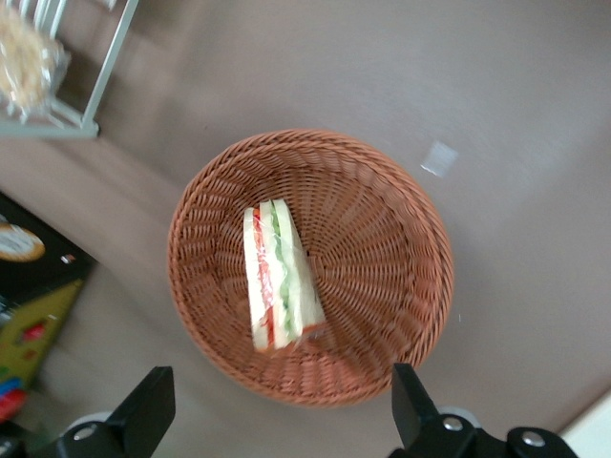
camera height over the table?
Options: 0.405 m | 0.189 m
0.405 m
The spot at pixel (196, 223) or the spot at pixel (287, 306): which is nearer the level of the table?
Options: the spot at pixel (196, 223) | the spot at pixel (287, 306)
the spot at pixel (196, 223)
